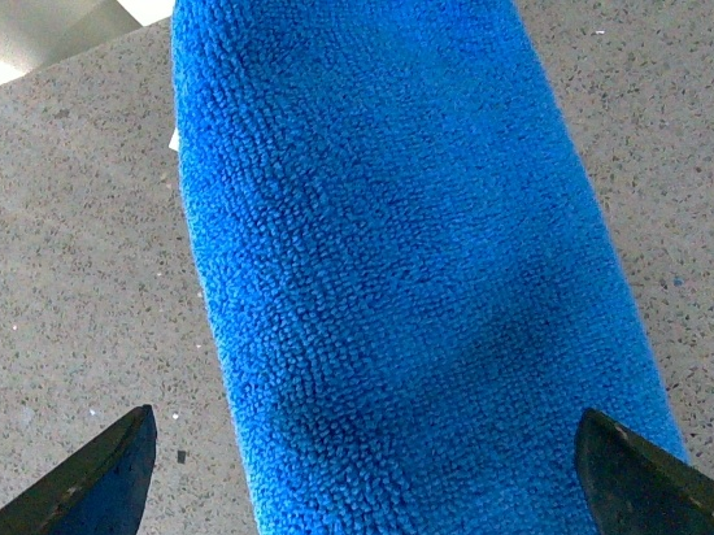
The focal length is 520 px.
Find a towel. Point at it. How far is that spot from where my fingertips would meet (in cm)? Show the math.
Where the fingertips would meet: at (356, 428), depth ≈ 10.2 cm
Towel: at (422, 312), depth ≈ 11.7 cm
Forward = object depth - fingertip depth = 11.7 - 10.2 = 1.5 cm
Right of the fingertips ≈ 1.6 cm
Down from the fingertips ≈ -2.3 cm
Distance = √(forward² + right² + down²) = √(1.5² + 1.6² + (-2.3)²) = 3.2 cm
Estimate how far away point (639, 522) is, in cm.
8.3
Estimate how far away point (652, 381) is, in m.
0.129
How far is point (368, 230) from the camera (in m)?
0.119
